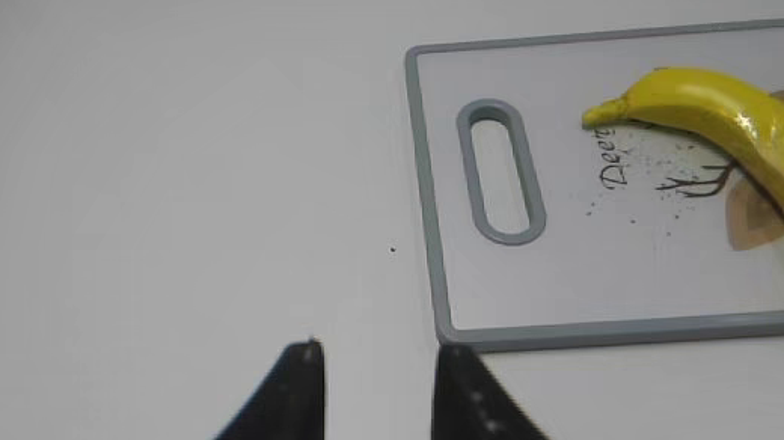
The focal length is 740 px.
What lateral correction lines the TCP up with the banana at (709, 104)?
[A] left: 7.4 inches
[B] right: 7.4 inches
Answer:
B
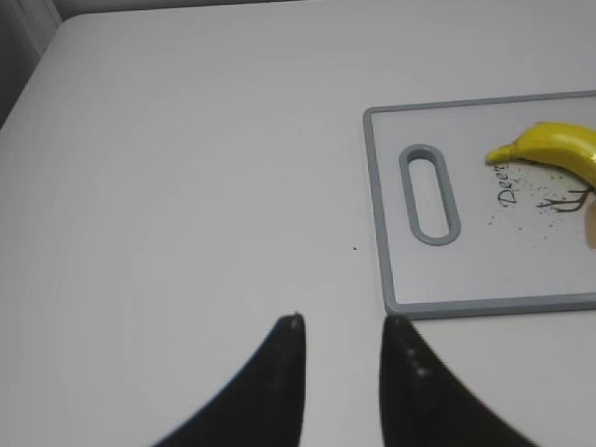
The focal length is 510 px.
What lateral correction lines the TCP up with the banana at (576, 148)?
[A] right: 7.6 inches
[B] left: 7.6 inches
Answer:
A
